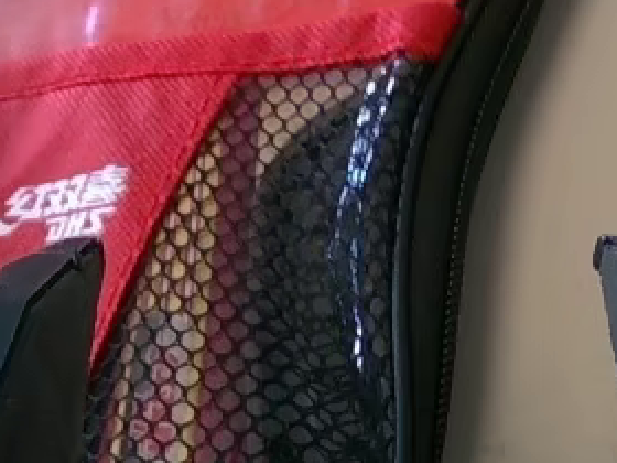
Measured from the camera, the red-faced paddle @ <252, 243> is 16.3 cm away.
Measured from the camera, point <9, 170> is 19.3 cm away.
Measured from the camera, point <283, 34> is 17.9 cm away.
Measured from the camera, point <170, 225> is 16.8 cm away.
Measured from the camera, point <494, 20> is 16.9 cm away.
